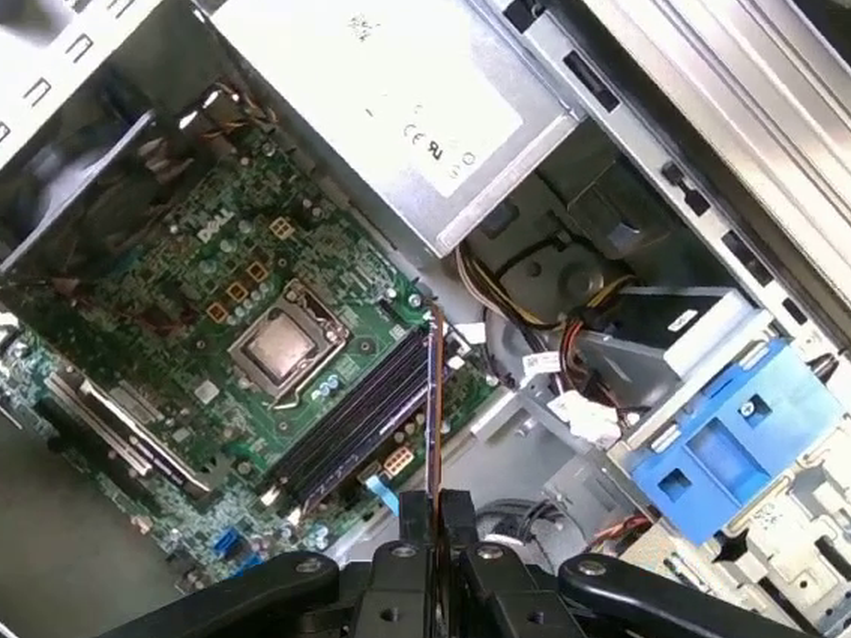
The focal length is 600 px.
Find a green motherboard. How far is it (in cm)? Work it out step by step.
Pixel: (231, 329)
Edge pixels: (97, 481), (369, 239)
Size in pixels = √((369 − 97)² + (481 − 239)²) = 364 px
Real size ≈ 24.1 cm
Distance from the camera = focal length × real size / size in pixels = 600 × 24.1 / 364 = 39.7 cm
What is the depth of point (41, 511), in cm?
34.3
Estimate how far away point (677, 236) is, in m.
0.26
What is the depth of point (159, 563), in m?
0.39
